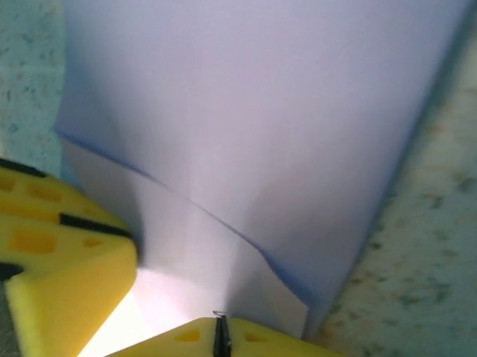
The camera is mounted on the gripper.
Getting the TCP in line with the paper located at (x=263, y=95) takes 8 mm to the right and 59 mm up.
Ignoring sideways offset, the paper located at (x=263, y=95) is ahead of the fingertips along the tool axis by 7 mm.
